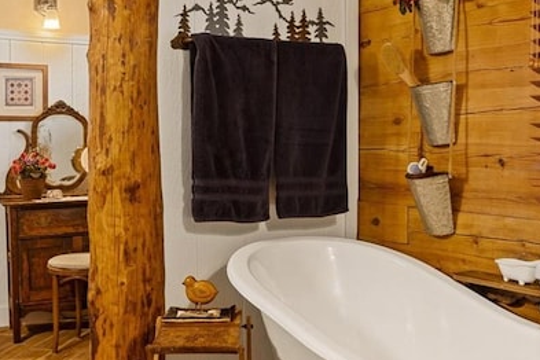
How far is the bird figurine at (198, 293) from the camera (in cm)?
255.9
